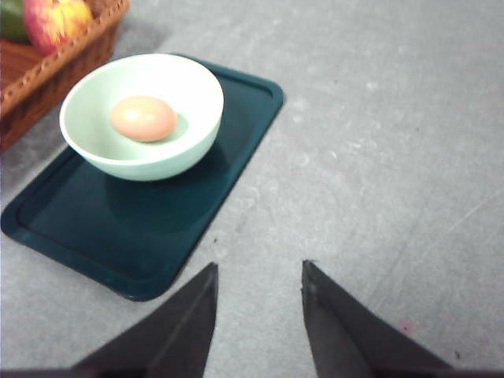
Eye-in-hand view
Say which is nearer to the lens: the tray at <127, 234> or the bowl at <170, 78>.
The tray is the nearer one.
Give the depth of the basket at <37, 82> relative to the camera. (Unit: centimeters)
It's roughly 31.6 centimeters from the lens.
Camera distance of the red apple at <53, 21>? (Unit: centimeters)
36.0 centimeters or so.
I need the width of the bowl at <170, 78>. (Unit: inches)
Approximately 4.9 inches.
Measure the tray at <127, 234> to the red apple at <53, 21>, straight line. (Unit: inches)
It's about 9.3 inches.
